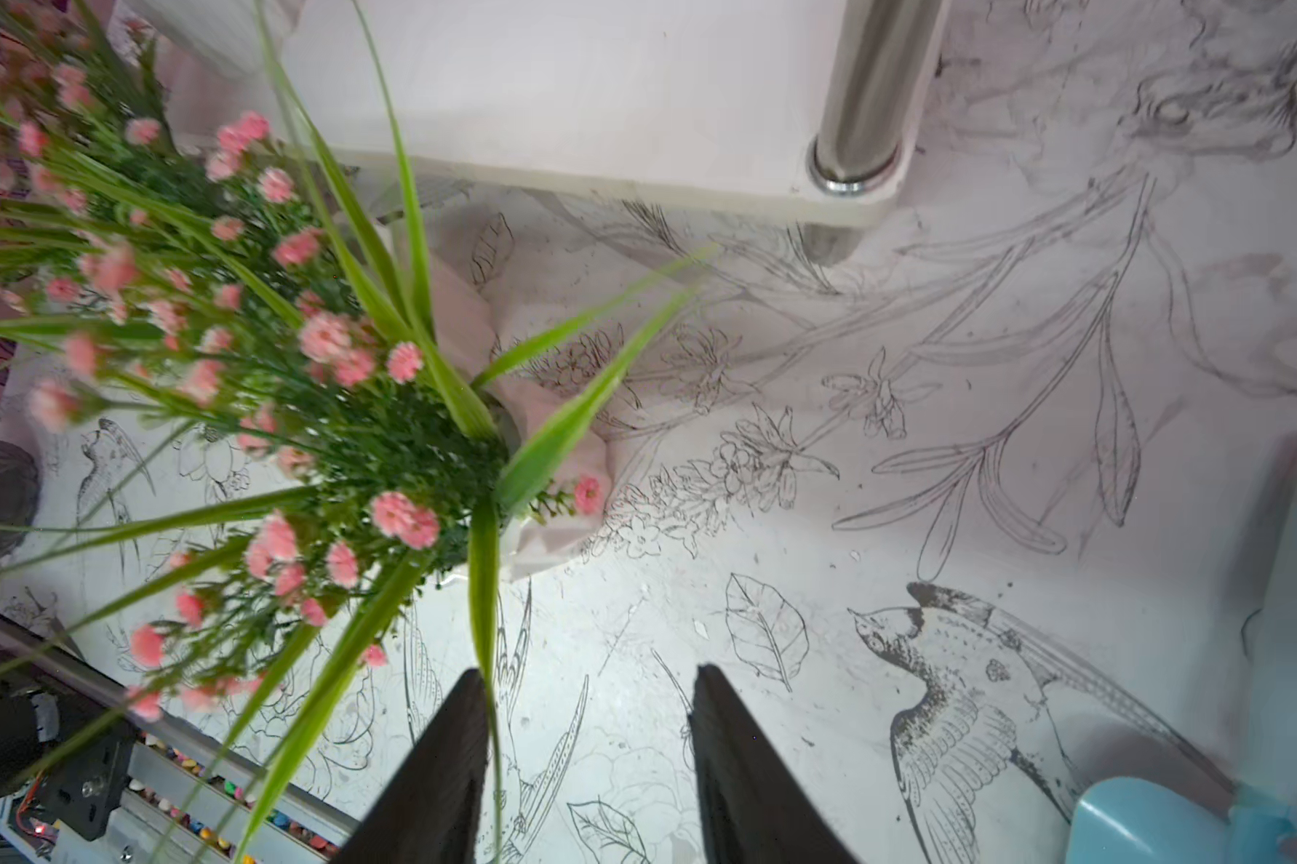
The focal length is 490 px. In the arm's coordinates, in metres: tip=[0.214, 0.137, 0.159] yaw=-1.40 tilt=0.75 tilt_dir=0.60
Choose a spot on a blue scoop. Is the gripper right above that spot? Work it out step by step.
Blue scoop: pixel (1136, 822)
Going straight down, the gripper lands at: (705, 600)
Error right in the image ~ 0.137 m
Error up in the image ~ -0.054 m
Image right, in the arm's axes = (cos(yaw), sin(yaw)) = (cos(-1.40), sin(-1.40)) = (0.170, -0.985)
Image up, in the arm's axes = (-sin(yaw), cos(yaw)) = (0.985, 0.170)
Move = error right * image right + error up * image up = 0.137 * (0.170, -0.985) + (-0.054) * (0.985, 0.170) = (-0.030, -0.144) m
Target = tip + move = (0.214, 0.137) + (-0.030, -0.144) = (0.184, -0.007) m
Distance to move = sqrt((-0.030)**2 + (-0.144)**2) = 0.147 m
Lined up (within 0.02 m)? 0.147 >= 0.02, so no
